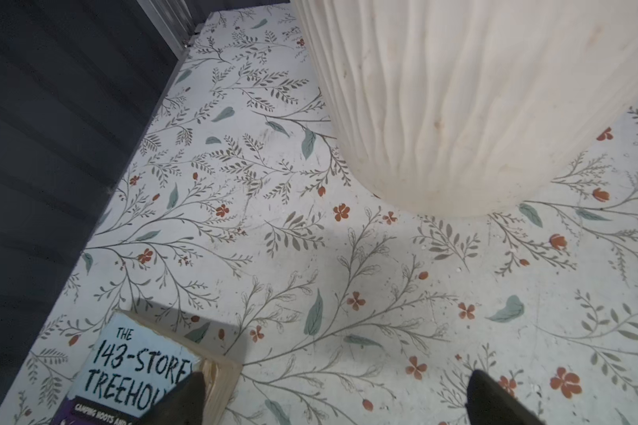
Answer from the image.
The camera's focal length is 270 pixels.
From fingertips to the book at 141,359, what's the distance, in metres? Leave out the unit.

0.191

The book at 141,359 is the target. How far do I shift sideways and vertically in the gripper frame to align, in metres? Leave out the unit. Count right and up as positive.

[-0.150, -0.087]

